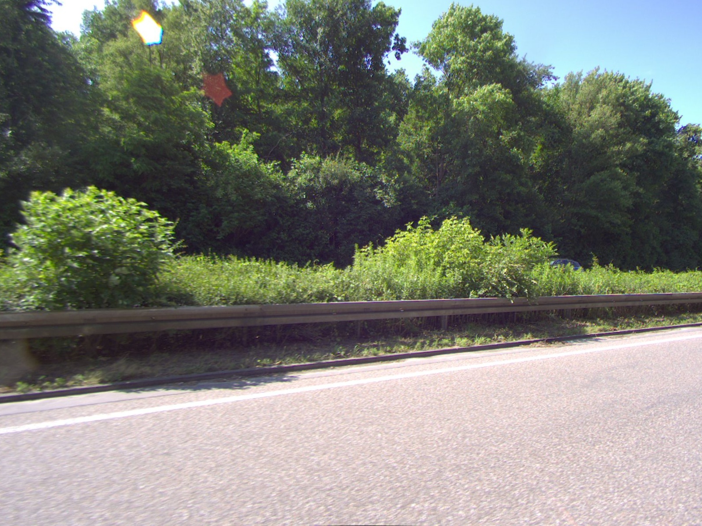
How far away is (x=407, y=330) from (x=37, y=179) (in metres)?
17.5

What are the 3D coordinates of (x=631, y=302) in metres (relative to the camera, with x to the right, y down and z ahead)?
(7.87, 1.06, 11.76)

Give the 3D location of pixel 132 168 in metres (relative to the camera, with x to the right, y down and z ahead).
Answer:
(-11.37, -4.76, 23.08)

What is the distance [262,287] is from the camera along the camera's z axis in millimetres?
6981

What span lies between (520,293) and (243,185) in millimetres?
17094

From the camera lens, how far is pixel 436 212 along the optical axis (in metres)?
29.7

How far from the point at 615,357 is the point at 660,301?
24.1 feet

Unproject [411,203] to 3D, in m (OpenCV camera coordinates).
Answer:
(4.00, -3.81, 28.49)

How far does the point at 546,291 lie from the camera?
10.5 m

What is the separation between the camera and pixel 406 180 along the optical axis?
29.4m

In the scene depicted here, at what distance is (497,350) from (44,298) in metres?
6.71

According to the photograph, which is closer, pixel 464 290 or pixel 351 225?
pixel 464 290

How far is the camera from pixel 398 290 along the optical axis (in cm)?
831

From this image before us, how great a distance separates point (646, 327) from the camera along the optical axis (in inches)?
416

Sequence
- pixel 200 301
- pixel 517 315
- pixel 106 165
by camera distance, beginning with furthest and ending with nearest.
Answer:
pixel 106 165 > pixel 517 315 > pixel 200 301

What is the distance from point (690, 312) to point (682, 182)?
41.6 m

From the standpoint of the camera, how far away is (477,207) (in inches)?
1245

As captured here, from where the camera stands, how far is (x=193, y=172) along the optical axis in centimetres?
2480

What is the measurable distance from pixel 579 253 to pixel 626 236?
544cm

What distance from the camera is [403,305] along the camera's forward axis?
305 inches

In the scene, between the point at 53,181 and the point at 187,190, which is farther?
the point at 187,190

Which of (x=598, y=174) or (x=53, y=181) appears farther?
(x=598, y=174)

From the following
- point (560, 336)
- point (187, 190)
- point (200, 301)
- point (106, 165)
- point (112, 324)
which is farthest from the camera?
point (187, 190)
